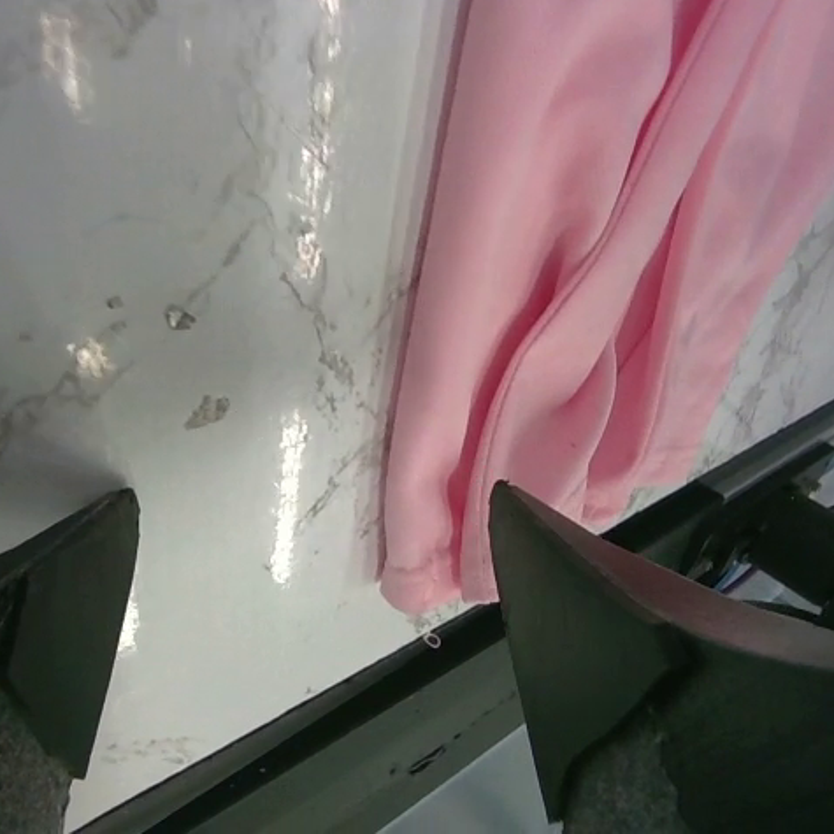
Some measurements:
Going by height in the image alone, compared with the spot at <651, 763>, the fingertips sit higher.
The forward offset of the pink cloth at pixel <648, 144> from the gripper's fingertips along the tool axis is 8.7 cm.
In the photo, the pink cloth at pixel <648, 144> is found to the right of the gripper.
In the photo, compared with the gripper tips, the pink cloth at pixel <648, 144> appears higher.
